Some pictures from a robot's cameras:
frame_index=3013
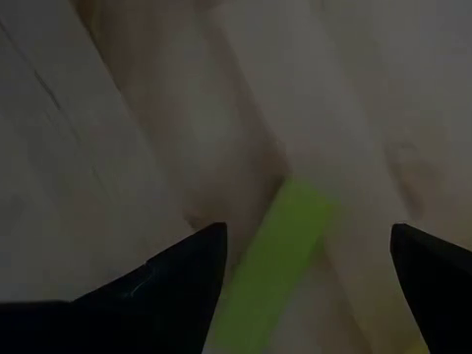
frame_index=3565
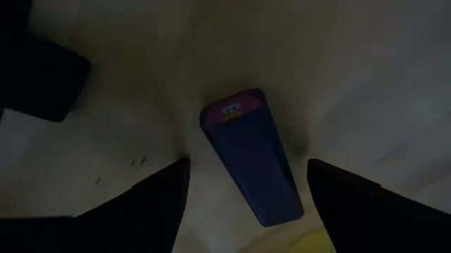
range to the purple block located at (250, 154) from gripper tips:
1 inch
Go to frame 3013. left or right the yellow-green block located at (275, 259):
left
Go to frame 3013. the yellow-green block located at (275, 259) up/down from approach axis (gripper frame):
1 inch down
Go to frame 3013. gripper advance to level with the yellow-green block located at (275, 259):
1 inch
